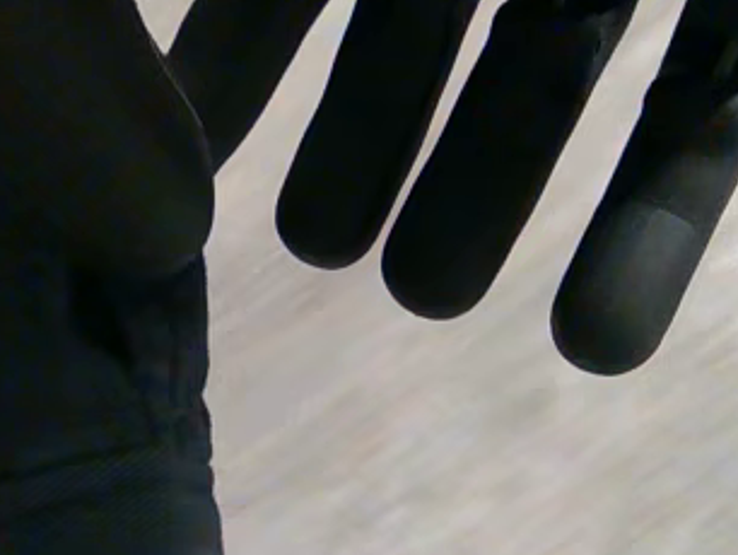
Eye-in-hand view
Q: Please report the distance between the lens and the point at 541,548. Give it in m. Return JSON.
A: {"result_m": 0.69}
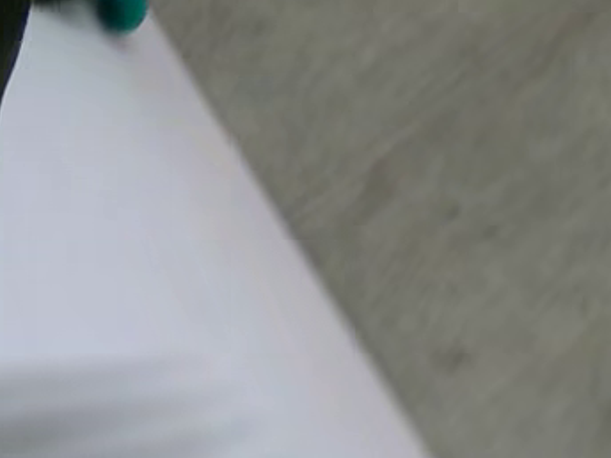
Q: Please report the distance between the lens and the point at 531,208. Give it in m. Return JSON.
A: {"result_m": 0.64}
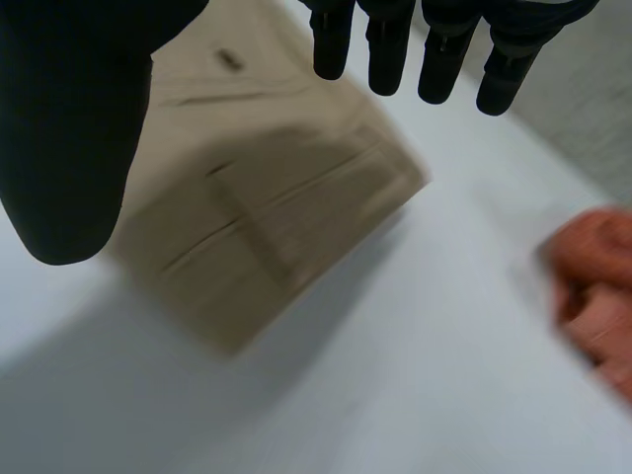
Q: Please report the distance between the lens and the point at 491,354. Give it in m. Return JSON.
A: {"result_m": 0.23}
